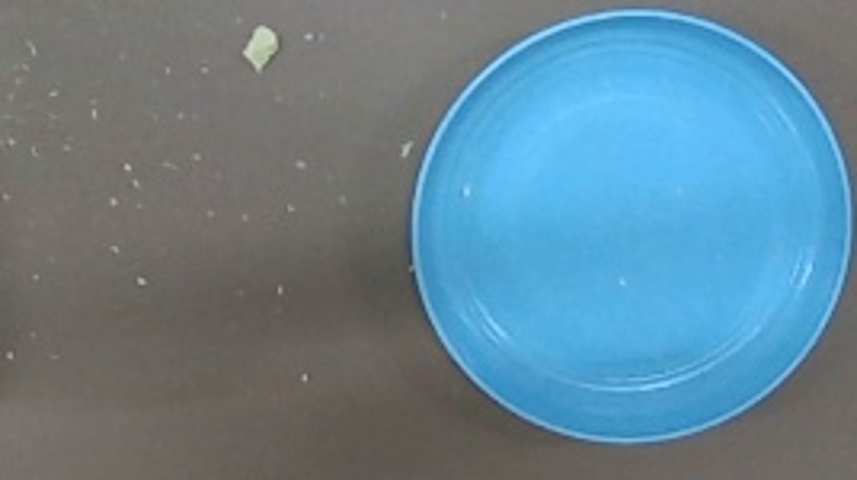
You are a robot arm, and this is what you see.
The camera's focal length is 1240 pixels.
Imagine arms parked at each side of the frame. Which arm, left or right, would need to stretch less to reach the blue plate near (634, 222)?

right

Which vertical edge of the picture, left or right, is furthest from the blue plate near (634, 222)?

left

